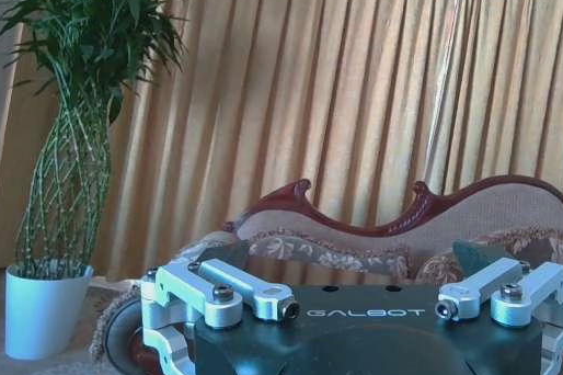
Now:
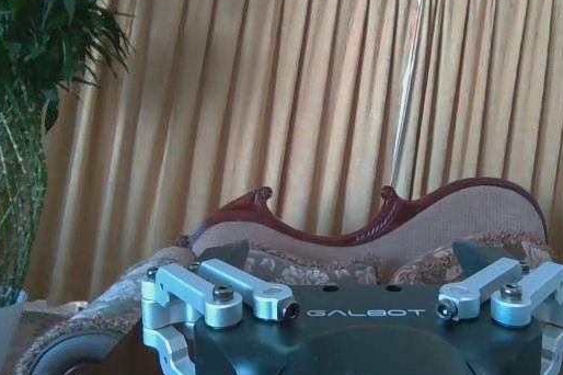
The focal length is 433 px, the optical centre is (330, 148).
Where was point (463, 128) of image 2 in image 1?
[497, 127]
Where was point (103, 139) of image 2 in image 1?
[157, 132]
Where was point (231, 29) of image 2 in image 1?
[274, 30]
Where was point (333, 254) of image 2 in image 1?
[366, 244]
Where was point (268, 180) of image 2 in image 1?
[307, 172]
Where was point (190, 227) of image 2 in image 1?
[234, 214]
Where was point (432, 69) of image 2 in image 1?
[466, 69]
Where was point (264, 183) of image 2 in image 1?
[303, 175]
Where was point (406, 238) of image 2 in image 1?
[437, 231]
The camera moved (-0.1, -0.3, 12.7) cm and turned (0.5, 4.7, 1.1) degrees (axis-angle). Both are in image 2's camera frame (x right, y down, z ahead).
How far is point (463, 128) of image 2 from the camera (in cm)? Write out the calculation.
Match in image 1: (497, 127)
Lens distortion: small
With the camera's turn undone = (497, 127) rotated by (-0.5, -4.7, -1.1) degrees = (457, 129)
Disparity in x = 457 - 463 = -6 px, too small to triangulate
Depth by eye ~ 263.7 cm
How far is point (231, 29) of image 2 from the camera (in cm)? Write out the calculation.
Match in image 1: (274, 30)
Lens distortion: small
With the camera's turn undone = (274, 30) rotated by (-0.5, -4.7, -1.1) degrees = (235, 34)
Disparity in y = 34 - 29 = 5 px, too small to triangulate
Depth by eye ~ 245.6 cm
